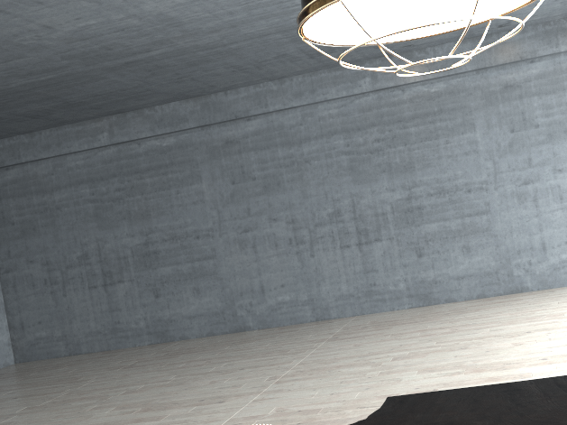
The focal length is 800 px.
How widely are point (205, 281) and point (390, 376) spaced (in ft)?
23.0

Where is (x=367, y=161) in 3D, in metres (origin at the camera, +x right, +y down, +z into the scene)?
(1.47, -0.88, 13.94)

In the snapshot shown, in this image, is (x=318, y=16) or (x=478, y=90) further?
(x=478, y=90)

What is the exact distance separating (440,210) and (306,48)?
371cm

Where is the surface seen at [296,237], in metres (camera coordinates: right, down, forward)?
(0.23, 0.45, 14.33)

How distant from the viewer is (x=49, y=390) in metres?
11.6

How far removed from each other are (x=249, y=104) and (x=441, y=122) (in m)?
3.40

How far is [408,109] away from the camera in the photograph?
45.0ft

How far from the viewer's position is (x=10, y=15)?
8.44 meters

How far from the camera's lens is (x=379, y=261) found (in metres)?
13.9

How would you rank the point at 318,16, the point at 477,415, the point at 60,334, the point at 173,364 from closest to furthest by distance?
1. the point at 318,16
2. the point at 477,415
3. the point at 173,364
4. the point at 60,334

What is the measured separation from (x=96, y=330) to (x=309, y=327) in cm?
449

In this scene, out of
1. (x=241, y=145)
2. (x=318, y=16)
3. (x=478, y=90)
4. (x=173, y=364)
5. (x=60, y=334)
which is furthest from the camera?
(x=60, y=334)

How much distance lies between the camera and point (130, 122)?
589 inches

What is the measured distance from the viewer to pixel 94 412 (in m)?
9.26

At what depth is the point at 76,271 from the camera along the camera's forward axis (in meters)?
15.6

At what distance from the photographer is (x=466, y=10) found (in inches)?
85.4

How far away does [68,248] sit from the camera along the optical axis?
15577 mm

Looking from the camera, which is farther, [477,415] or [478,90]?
[478,90]

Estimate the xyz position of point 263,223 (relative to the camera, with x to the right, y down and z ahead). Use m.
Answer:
(-0.35, 0.20, 14.49)

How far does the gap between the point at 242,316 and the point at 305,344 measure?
3.11 m

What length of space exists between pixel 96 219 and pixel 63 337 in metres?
2.41

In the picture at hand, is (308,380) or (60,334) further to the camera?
(60,334)
